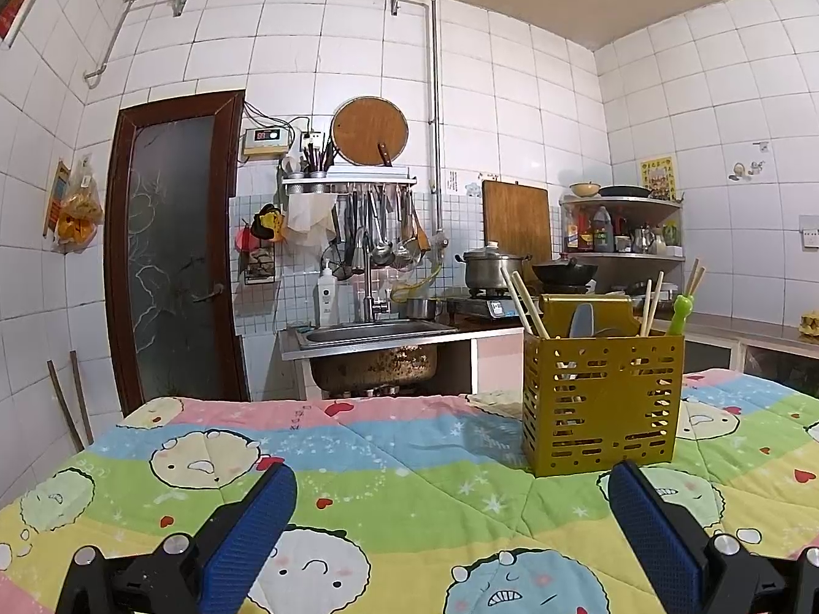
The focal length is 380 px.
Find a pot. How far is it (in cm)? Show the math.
Location: (486, 263)
Edges: (465, 278), (522, 256)
Size in pixels = sqrt((522 - 465)^2 + (278 - 256)^2) = 61 px
Physical size: about 25.3 cm
Distance from the camera = focal length * physical size / size in pixels = 380 * 25.3 / 61 = 157.6 cm
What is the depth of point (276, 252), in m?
1.45
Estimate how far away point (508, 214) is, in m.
1.89
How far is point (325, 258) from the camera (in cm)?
152.1
